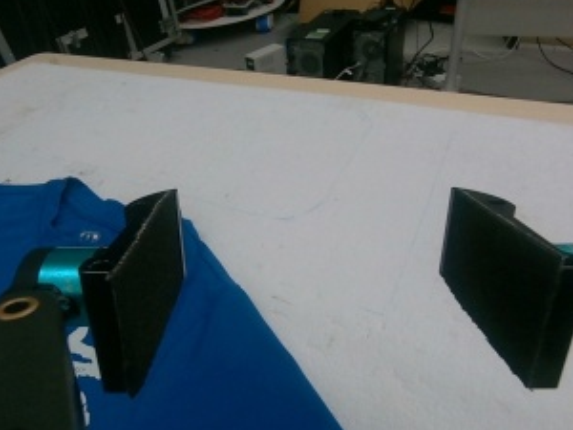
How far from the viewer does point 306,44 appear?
1631 mm

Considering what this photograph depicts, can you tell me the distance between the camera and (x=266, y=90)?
48.0cm

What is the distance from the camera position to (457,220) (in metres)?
0.10

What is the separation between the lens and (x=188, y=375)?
0.683 ft

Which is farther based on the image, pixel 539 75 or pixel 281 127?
pixel 539 75

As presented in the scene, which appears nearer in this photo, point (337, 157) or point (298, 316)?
point (298, 316)

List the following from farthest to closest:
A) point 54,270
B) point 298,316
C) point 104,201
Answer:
point 104,201, point 298,316, point 54,270

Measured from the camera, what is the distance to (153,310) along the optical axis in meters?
0.09

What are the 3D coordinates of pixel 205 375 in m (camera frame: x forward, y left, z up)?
(0.207, 0.041, -0.081)

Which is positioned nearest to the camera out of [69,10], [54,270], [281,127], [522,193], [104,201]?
[54,270]

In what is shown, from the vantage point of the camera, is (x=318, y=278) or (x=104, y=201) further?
(x=104, y=201)

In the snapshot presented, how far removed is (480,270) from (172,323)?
0.18 meters

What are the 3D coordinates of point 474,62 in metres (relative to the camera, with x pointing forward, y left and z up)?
(2.093, -0.931, 0.758)

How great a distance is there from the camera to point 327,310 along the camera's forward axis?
24.0 cm

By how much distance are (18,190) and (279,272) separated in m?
0.27

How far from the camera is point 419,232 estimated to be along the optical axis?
28.1 centimetres

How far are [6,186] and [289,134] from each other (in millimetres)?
267

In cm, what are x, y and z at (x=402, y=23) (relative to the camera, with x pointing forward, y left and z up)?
(178.0, -48.8, 81.0)

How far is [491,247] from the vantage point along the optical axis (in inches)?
3.41

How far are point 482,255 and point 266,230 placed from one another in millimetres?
215

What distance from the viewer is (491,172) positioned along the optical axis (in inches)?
12.64

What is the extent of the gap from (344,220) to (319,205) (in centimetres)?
2.6

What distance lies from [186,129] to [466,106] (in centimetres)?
27.9
